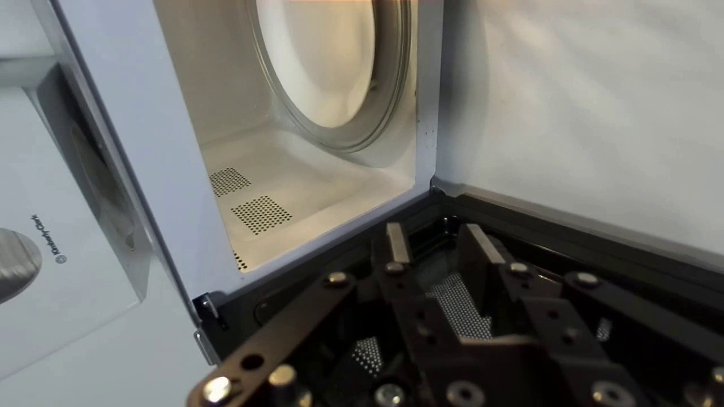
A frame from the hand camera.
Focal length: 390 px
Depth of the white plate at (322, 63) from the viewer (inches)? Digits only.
14.8
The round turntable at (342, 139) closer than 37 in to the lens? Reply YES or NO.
YES.
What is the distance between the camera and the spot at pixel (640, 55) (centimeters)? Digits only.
21.9
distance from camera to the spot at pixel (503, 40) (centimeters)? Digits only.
27.9
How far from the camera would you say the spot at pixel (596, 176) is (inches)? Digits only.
10.4
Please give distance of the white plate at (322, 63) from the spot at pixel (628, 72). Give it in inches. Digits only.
9.9
